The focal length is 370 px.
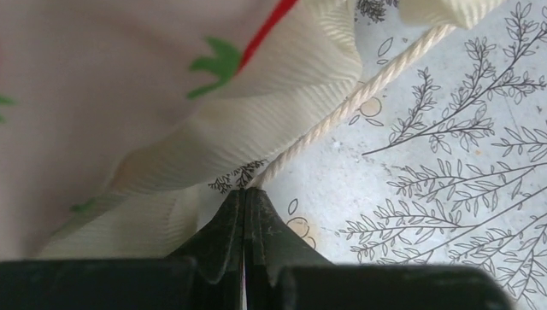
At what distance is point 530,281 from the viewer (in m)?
0.152

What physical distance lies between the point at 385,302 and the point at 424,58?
141 millimetres

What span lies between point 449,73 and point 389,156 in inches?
1.66

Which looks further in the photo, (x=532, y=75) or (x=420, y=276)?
(x=532, y=75)

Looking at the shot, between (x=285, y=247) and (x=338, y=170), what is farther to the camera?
(x=338, y=170)

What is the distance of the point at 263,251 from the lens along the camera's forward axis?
0.082 metres

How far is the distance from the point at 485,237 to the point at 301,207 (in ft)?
0.247

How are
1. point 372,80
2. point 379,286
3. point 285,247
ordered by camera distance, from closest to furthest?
point 379,286
point 285,247
point 372,80

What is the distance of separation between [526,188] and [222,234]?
12.9 centimetres

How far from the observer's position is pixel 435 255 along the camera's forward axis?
0.500 ft

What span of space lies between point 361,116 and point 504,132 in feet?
0.190

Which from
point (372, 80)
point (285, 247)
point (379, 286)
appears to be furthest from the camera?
point (372, 80)

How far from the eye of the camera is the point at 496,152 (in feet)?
0.498

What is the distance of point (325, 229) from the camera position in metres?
0.153

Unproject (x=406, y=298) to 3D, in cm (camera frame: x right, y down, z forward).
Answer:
(1.1, 1.2, 3.2)

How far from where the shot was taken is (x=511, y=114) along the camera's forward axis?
152 mm

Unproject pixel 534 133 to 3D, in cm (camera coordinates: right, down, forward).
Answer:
(10.5, -0.9, 15.2)

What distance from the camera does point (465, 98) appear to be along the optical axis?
0.152 meters

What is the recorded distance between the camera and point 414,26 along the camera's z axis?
0.151 metres

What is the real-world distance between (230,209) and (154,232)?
0.055m

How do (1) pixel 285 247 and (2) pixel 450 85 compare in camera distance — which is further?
(2) pixel 450 85

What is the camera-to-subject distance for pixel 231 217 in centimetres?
10.6

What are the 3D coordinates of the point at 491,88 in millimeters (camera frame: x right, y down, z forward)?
(88, -27, 152)
